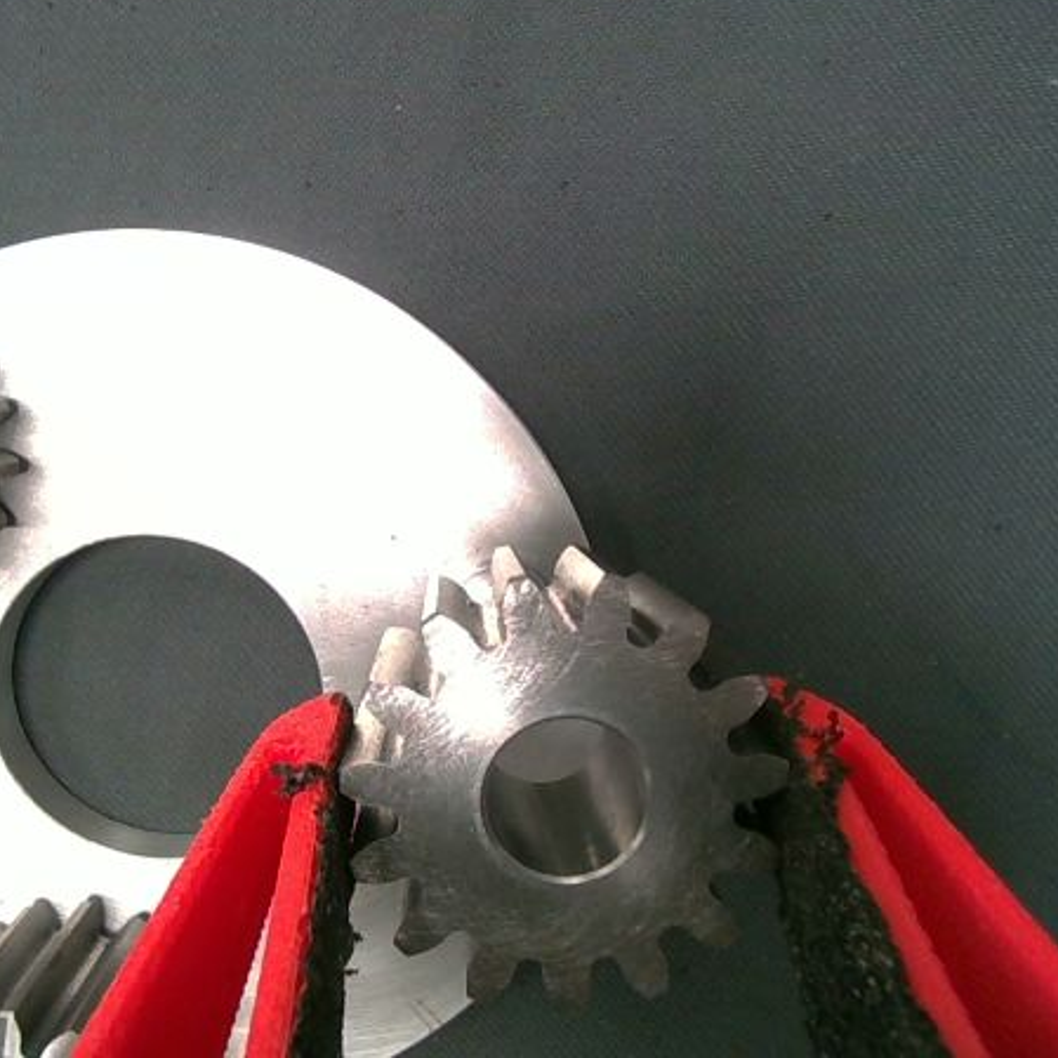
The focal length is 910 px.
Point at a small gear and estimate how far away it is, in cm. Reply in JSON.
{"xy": [585, 832], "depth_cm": 8.6}
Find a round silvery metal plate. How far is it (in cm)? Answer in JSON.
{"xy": [222, 397], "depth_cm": 12.8}
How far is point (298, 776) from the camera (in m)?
0.081
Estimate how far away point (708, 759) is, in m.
0.081
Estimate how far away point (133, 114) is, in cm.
13.0
